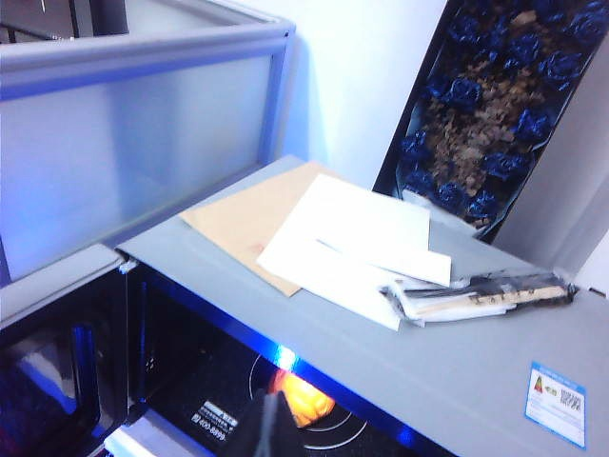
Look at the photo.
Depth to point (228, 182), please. Its depth is about 890 millimetres.
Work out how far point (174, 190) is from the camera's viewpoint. Maybe 760 millimetres.
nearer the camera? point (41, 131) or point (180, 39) It looks like point (41, 131) is nearer.
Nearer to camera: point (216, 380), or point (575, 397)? Point (575, 397) sits closer.
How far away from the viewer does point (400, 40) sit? It's roughly 780 millimetres from the lens.
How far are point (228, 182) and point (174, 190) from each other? About 151 millimetres apart.
